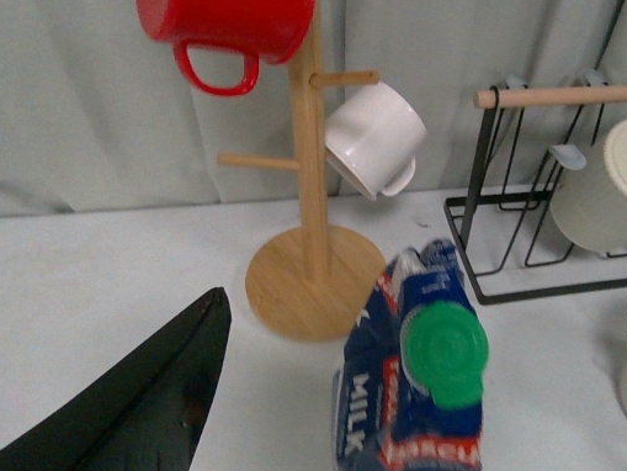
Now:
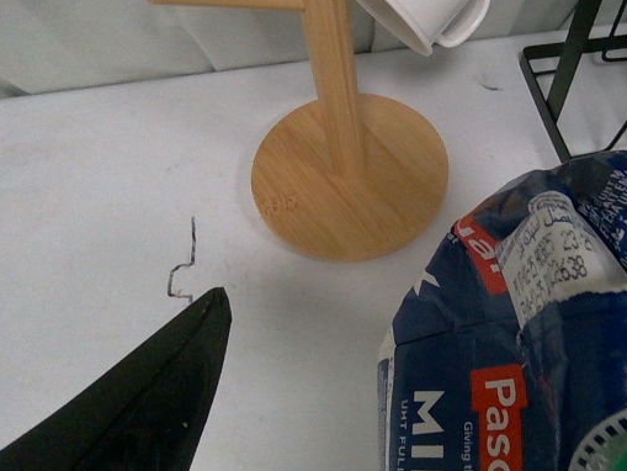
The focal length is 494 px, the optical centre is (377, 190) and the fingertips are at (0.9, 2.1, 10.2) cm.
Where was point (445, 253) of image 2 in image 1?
[372, 299]
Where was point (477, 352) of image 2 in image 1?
[386, 348]
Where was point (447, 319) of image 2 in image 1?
[373, 338]
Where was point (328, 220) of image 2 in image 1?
[300, 311]
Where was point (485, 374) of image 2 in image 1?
[390, 359]
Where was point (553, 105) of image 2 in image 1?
[463, 238]
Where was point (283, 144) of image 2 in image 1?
[270, 257]
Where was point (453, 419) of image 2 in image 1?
[373, 386]
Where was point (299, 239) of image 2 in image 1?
[278, 324]
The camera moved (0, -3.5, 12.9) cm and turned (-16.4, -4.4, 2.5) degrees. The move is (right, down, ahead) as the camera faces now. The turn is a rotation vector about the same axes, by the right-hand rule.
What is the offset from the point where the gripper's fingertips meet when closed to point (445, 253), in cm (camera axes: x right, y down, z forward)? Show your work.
In image 1: (372, 299)
Lens distortion: small
With the camera's turn undone = (372, 299) rotated by (16.4, 4.4, -2.5) degrees = (412, 155)
Disparity in y = 155 − 253 = -98 px
Pixels from centre = 155 − 190 = -35 px
Depth = (focal length × move down − pixels from centre × move ahead) / disparity = (494 × (-3.5) − (-35) × 12.9) / (-98) = (-1729 − (-451.5)) / (-98) = -1277.5 / (-98) = 13.0 cm
Right of the camera = (x − centre x) × depth / focal length = (445 − 377) × 13.0 / 494 = 1.8 cm
Down from the camera = (y − centre y) × depth / focal length = (253 − 190) × 13.0 / 494 = 1.7 cm
From the fingertips = (right, down, depth) − fingertips = (1.8, 1.7, 13.0) − (0.9, 2.1, 10.2) = (0.9, -0.4, 2.8) cm
If I closed now, would that point be between the fingertips? no
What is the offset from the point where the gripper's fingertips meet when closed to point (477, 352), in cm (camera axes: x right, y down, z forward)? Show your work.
In image 1: (386, 348)
Lens distortion: small
With the camera's turn undone = (386, 348) rotated by (16.4, 4.4, -2.5) degrees = (427, 201)
Disparity in y = 201 − 352 = -151 px
Pixels from centre = 201 − 190 = 11 px
Depth = (focal length × move down − pixels from centre × move ahead) / disparity = (494 × (-3.5) − 11 × 12.9) / (-151) = (-1729 − 141.9) / (-151) = -1870.9 / (-151) = 12.4 cm
Right of the camera = (x − centre x) × depth / focal length = (477 − 377) × 12.4 / 494 = 2.5 cm
Down from the camera = (y − centre y) × depth / focal length = (352 − 190) × 12.4 / 494 = 4.1 cm
From the fingertips = (right, down, depth) − fingertips = (2.5, 4.1, 12.4) − (0.9, 2.1, 10.2) = (1.6, 2.0, 2.2) cm
If I closed now, would that point be between the fingertips? no
